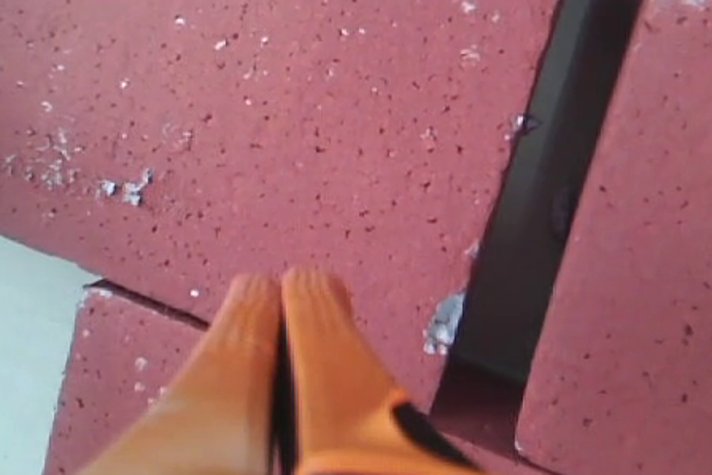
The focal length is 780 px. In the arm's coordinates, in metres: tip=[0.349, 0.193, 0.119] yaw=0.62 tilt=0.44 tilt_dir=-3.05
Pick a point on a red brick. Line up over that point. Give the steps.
Red brick: at (313, 69)
Spot straight below the gripper: (408, 206)
Gap right in the picture ≈ -0.026 m
Gap up in the picture ≈ 0.034 m
Picture right, in the arm's axes = (cos(yaw), sin(yaw)) = (cos(0.62), sin(0.62)) = (0.814, 0.581)
Picture up, in the arm's axes = (-sin(yaw), cos(yaw)) = (-0.581, 0.814)
Move = gap right × picture right + gap up × picture up = -0.026 × (0.814, 0.581) + 0.034 × (-0.581, 0.814) = (-0.041, 0.013) m
Goal = tip + move = (0.349, 0.193) + (-0.041, 0.013) = (0.308, 0.206) m
Length of the move = √((-0.041)² + 0.013²) = 0.043 m
Already lined up (within 0.02 m)? 0.043 ≥ 0.02, so no
